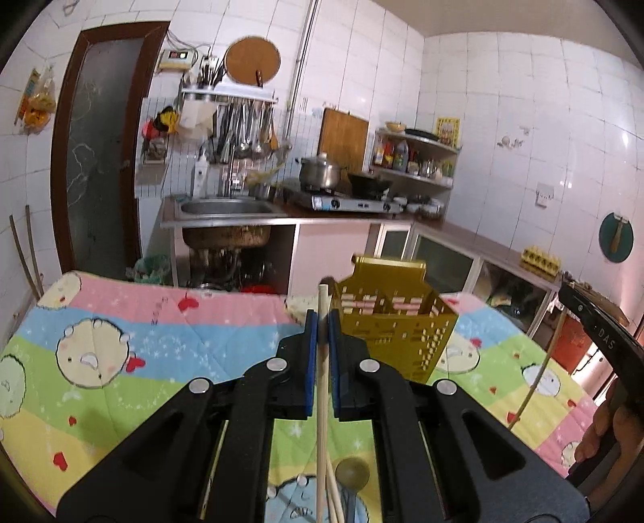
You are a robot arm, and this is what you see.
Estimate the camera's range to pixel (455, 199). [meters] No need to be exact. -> I'd estimate 1.9 meters.
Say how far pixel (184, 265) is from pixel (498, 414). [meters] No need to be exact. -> Straight line: 1.7 meters.
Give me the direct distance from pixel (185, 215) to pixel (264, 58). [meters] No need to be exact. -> Around 1.1 meters, point to point.
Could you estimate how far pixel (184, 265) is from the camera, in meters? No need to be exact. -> About 1.5 meters.
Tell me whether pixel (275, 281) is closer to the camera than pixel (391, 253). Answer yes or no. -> yes
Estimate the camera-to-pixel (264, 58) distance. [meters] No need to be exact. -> I'd say 1.2 meters.
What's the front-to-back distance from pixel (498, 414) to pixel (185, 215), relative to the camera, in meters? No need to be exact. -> By about 0.7 meters.
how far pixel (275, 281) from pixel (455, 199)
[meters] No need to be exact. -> roughly 1.6 meters
